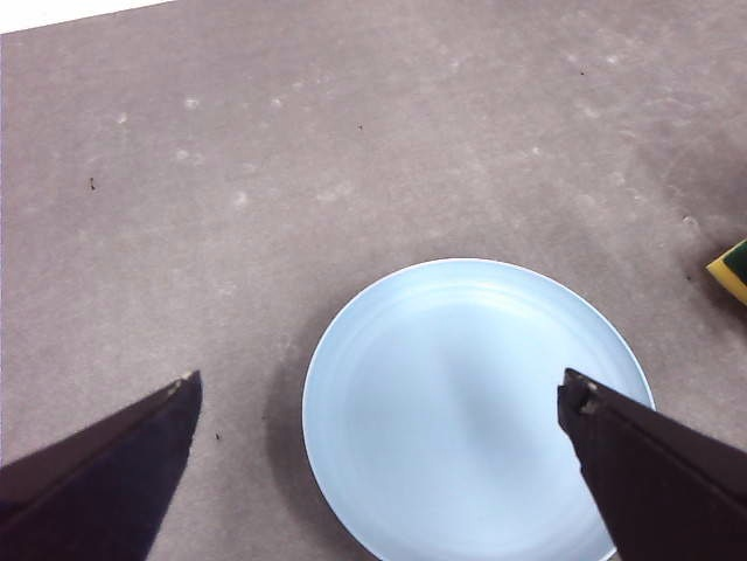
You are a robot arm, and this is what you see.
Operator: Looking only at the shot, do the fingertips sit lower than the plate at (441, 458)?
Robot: No.
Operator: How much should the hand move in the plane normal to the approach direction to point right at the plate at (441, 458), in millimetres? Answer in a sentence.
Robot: The gripper should go 35 millimetres right and 137 millimetres down.
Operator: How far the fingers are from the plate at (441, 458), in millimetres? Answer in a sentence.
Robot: It measures 201 millimetres.
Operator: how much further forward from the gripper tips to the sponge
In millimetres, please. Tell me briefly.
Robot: About 232 millimetres.
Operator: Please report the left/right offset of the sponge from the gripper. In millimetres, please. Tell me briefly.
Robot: Should be 240 millimetres right.
